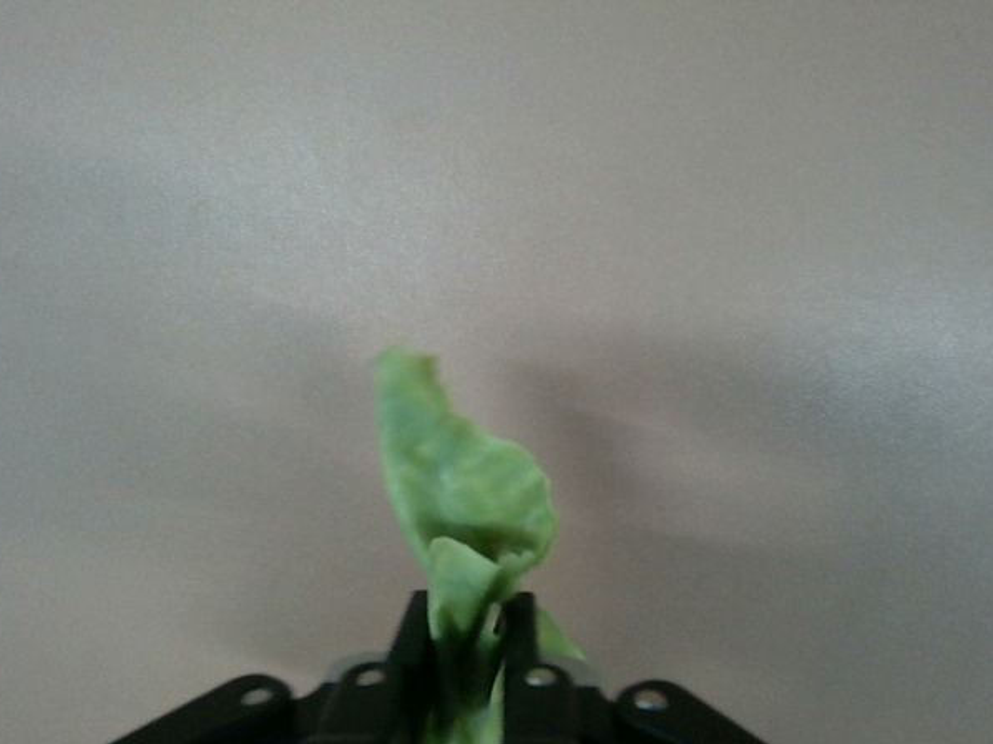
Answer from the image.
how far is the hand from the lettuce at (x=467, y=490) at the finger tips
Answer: 0.041 m.
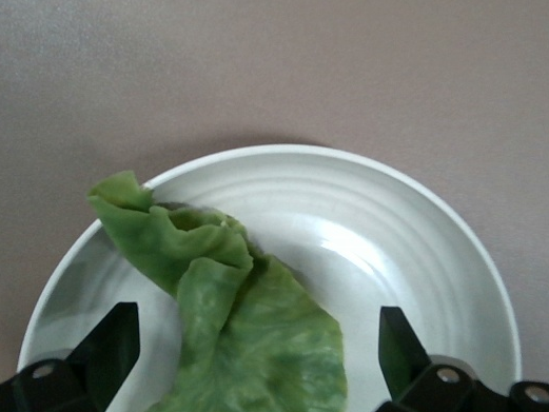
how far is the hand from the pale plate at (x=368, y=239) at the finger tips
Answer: 0.057 m.
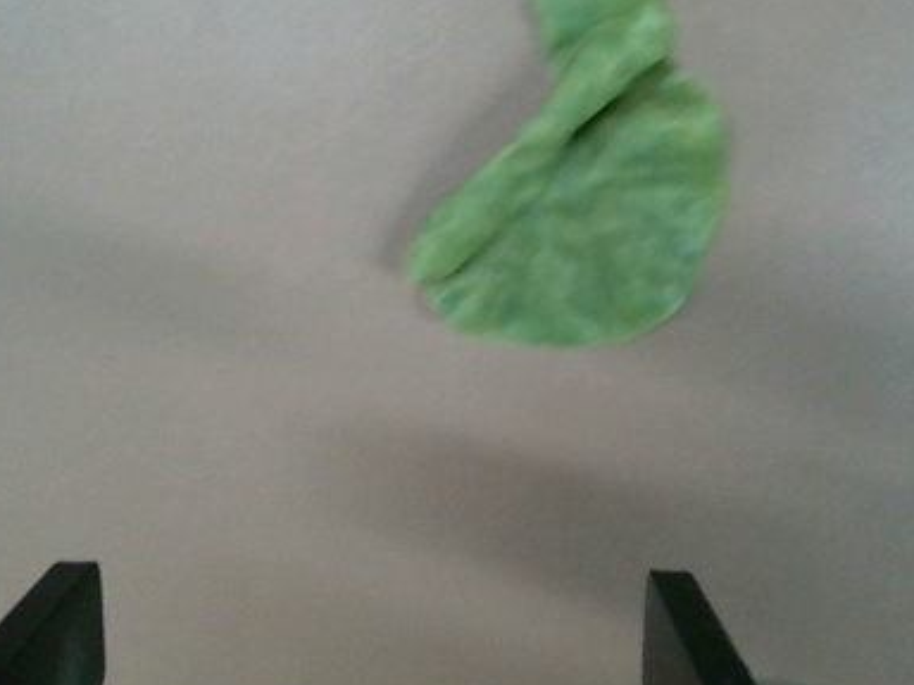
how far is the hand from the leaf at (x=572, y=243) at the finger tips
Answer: 0.162 m.
